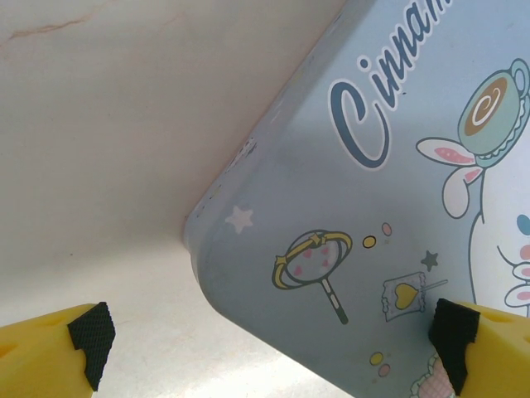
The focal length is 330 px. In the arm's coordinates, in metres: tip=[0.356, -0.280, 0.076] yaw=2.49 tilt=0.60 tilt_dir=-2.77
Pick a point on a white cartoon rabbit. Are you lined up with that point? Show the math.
White cartoon rabbit: pixel (507, 166)
Spot straight below the gripper: (271, 318)
Error right in the image ≈ 0.074 m
Error up in the image ≈ 0.043 m
Image right, in the arm's axes = (cos(yaw), sin(yaw)) = (cos(2.49), sin(2.49)) = (-0.795, 0.606)
Image up, in the arm's axes = (-sin(yaw), cos(yaw)) = (-0.606, -0.795)
Move = error right × image right + error up × image up = 0.074 × (-0.795, 0.606) + 0.043 × (-0.606, -0.795) = (-0.085, 0.011) m
Goal = tip + move = (0.356, -0.280) + (-0.085, 0.011) = (0.271, -0.269) m
Distance to move = √((-0.085)² + 0.011²) = 0.086 m
Lined up (within 0.02 m)? 0.086 ≥ 0.02, so no
